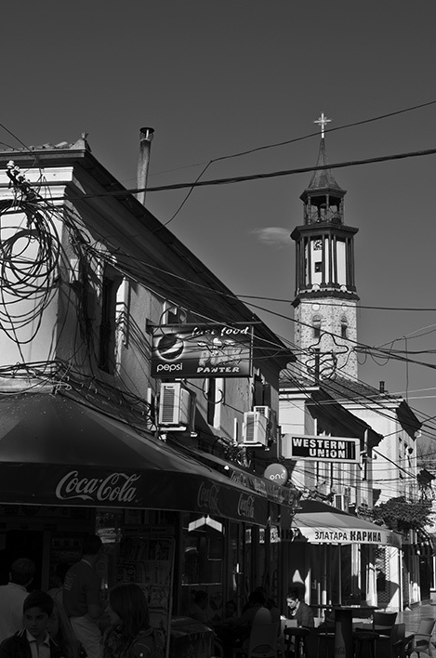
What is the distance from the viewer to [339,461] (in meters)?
21.4

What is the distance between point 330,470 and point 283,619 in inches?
563

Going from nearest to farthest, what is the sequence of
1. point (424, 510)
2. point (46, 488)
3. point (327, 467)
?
point (46, 488)
point (327, 467)
point (424, 510)

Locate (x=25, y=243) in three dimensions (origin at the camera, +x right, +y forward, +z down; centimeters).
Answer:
(-269, 1246, -120)

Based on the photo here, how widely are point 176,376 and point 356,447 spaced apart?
938 centimetres

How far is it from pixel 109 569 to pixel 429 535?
38506 mm

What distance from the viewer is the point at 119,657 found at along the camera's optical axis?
18.3ft

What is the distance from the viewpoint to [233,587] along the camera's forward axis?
64.4 feet

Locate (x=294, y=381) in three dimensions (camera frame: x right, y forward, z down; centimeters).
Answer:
(216, 2519, 149)

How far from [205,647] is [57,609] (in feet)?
14.5

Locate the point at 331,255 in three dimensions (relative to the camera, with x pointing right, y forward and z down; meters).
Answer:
(9.33, 73.10, -6.08)

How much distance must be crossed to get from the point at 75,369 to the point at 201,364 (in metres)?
2.20

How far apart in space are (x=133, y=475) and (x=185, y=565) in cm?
774

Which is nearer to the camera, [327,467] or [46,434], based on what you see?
[46,434]

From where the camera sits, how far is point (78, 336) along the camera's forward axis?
12745 mm

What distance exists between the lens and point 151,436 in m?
13.8

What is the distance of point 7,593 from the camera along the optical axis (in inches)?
286

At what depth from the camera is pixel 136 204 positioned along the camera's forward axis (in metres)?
14.1

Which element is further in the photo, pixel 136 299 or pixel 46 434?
pixel 136 299

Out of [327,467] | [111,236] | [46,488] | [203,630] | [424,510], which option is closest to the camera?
[46,488]

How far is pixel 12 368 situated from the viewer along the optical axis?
11.9m

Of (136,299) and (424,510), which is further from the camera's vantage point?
(424,510)

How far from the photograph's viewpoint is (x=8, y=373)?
1199 cm
